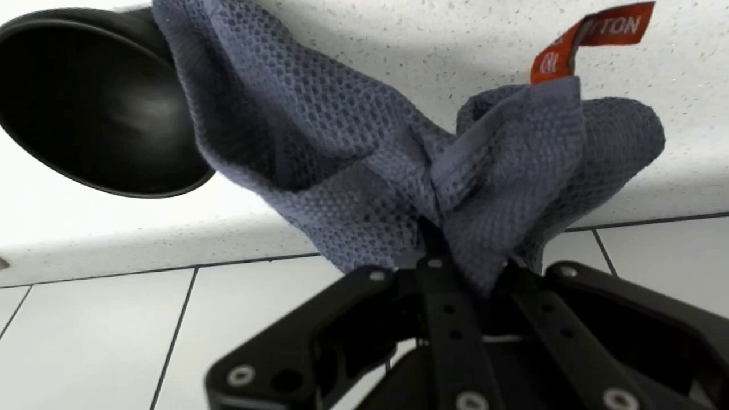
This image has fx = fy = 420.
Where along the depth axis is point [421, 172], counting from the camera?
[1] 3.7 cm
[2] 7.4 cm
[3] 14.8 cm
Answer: [3]
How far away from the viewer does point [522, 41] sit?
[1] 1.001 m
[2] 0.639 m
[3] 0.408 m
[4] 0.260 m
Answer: [4]
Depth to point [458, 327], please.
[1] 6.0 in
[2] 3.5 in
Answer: [2]
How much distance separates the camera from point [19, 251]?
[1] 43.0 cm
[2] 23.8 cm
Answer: [1]
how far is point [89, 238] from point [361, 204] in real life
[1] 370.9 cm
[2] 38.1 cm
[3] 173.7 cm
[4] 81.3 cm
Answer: [2]
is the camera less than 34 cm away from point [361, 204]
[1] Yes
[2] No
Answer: [1]
